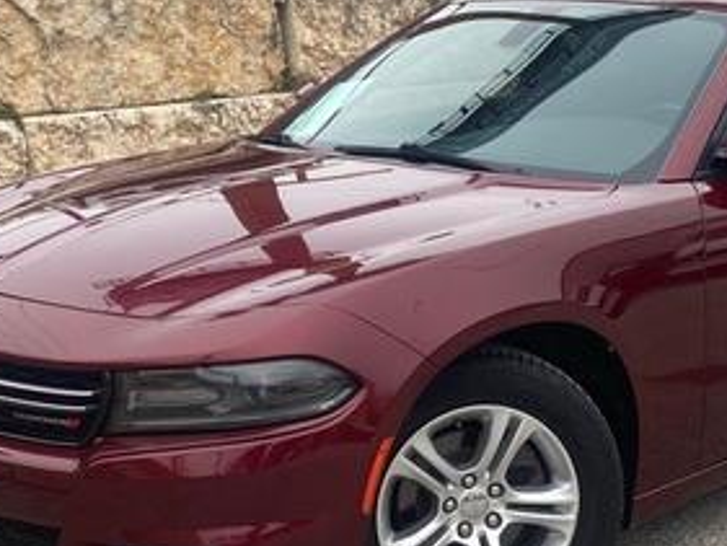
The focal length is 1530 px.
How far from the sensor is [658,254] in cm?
366

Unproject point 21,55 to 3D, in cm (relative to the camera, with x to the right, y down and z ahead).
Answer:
(-164, -105, 757)

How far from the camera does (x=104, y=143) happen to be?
7.68 meters

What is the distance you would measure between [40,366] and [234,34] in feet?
17.2

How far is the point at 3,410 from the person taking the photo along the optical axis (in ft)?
10.7

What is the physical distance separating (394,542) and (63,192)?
147 cm

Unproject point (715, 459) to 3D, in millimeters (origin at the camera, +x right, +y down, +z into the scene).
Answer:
(911, 483, 3888)

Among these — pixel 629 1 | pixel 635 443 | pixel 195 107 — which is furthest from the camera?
pixel 195 107

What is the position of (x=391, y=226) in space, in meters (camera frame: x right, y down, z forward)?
(0.07, -0.11, 3.51)

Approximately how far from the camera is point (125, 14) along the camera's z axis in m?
7.82

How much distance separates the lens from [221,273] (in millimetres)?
3310

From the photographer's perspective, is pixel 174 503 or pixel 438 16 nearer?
pixel 174 503

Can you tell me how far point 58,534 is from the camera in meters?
3.21

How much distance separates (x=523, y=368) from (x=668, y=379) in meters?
0.48

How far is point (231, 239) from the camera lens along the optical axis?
3.50m

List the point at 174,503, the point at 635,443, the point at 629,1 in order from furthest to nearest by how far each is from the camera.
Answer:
the point at 629,1
the point at 635,443
the point at 174,503

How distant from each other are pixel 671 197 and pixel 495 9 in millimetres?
1236

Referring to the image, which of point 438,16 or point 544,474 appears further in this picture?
point 438,16

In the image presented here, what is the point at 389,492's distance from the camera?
3.31m

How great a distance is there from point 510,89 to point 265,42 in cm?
419

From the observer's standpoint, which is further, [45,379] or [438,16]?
[438,16]

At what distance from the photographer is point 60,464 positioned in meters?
3.15

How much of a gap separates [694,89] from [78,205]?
1.64 meters
